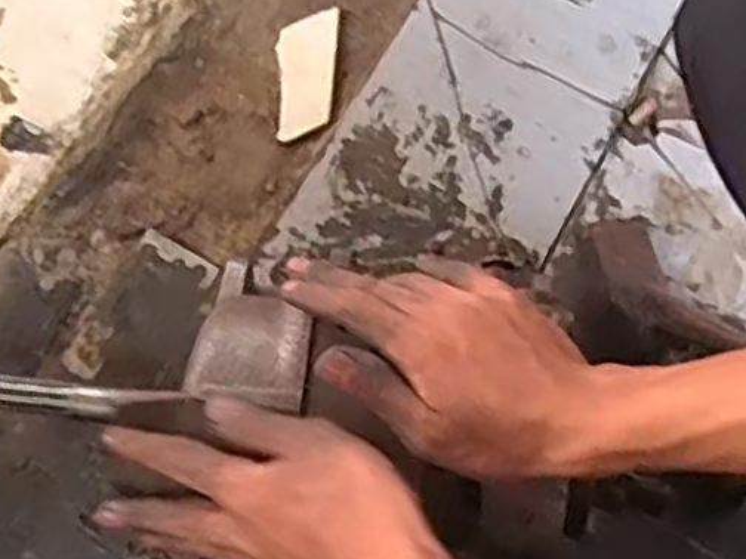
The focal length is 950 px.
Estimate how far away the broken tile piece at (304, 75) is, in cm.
75.4
